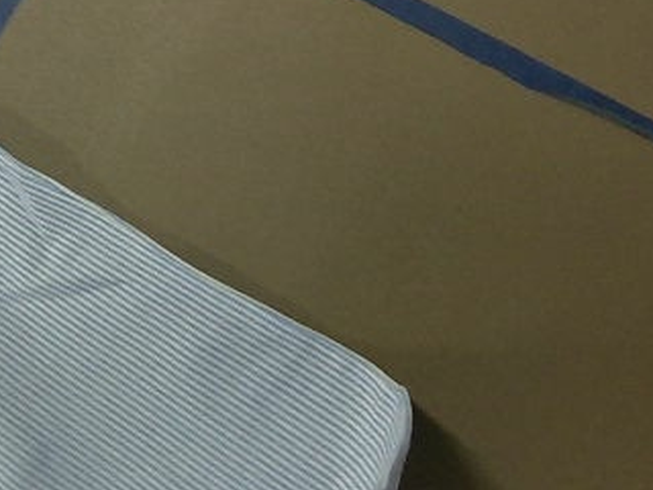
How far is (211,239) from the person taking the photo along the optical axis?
334 mm

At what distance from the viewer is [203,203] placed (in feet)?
1.103

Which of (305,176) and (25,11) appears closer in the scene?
(305,176)

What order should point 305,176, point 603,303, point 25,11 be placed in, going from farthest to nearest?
point 25,11 > point 305,176 > point 603,303

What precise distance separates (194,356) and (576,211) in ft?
0.446

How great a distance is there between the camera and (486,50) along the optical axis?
325 mm

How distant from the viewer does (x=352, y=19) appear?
1.099ft

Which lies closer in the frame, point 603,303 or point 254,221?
point 603,303

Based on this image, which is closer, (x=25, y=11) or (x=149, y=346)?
(x=149, y=346)

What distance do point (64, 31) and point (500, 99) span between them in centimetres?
16.6

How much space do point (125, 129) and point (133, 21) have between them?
42 mm

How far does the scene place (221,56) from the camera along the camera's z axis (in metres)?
0.342

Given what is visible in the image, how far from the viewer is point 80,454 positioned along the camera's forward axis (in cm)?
32.9

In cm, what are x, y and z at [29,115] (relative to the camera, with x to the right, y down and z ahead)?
(-11.4, -5.0, 35.2)

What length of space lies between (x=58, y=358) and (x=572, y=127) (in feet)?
0.638

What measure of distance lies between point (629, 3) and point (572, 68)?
0.028m

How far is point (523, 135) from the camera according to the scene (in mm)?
320

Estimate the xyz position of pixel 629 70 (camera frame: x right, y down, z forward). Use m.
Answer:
(0.097, -0.057, 0.317)

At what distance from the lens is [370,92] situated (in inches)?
13.02

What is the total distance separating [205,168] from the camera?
338 mm

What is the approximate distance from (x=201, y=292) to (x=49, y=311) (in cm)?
5.8

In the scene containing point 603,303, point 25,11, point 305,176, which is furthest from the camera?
point 25,11

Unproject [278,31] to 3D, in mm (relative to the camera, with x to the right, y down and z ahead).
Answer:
(-17, -77, 339)
